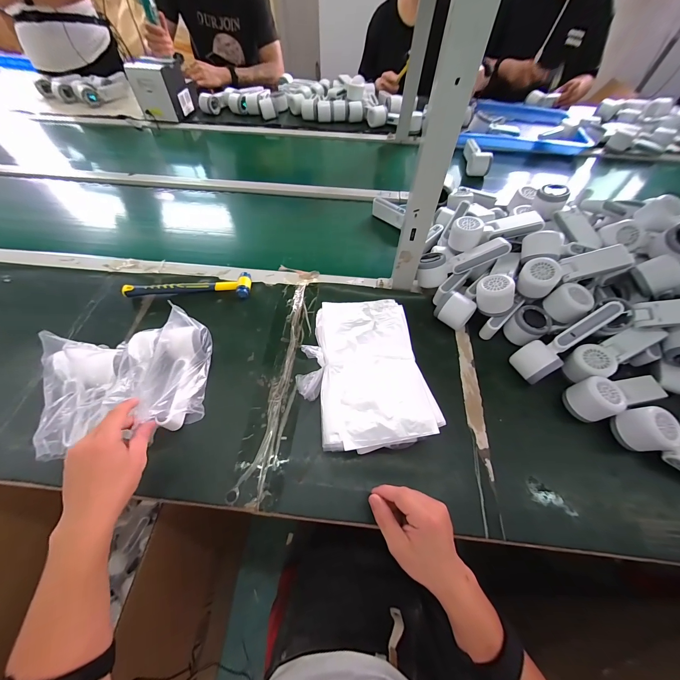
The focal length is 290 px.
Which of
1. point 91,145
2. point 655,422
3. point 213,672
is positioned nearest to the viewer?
point 655,422

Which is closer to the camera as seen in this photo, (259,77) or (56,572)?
(56,572)

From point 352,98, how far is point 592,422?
1193 millimetres

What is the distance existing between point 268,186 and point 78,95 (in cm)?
89.4

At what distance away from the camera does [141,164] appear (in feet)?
5.09

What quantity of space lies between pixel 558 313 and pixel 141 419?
2.211ft

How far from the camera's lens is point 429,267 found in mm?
552

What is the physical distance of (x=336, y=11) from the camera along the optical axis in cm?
160.9

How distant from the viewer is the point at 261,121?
41.47 inches

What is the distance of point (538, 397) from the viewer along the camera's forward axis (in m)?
0.46

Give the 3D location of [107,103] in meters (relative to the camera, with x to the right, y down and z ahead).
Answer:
(-0.895, -0.910, 1.098)

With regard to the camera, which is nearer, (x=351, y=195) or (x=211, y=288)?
(x=211, y=288)

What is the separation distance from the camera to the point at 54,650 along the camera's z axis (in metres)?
0.25

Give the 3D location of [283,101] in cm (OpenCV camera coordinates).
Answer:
(-20.2, -85.0, 101.9)

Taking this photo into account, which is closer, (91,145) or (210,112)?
(210,112)

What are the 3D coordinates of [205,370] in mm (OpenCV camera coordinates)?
(-227, 52, 481)

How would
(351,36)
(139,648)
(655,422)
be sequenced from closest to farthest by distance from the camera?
(655,422) → (139,648) → (351,36)

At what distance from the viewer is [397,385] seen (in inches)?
16.76

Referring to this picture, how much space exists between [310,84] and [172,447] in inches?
52.13

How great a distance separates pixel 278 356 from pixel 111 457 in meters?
0.26

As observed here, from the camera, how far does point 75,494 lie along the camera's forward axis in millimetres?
302

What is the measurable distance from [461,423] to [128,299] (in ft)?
2.18

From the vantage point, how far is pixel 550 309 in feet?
1.66
